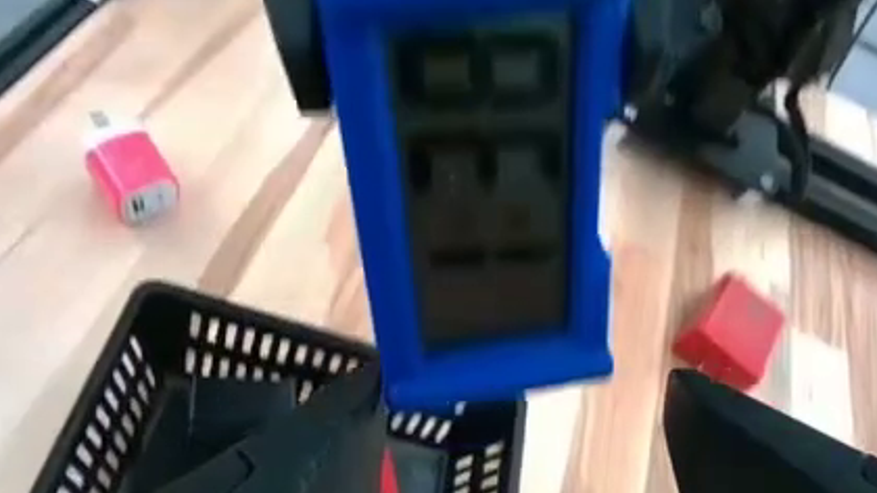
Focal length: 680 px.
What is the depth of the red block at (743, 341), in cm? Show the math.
Physical size ~ 4.6 cm
Edges: (699, 309), (768, 360)
Apparent size = sqrt((768 - 699)**2 + (360 - 309)**2) = 86 px
Distance = focal length * physical size / apparent size = 680 * 4.6 / 86 = 36.4 cm
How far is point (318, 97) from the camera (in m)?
0.076
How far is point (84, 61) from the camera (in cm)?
35.0
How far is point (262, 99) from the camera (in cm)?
37.8
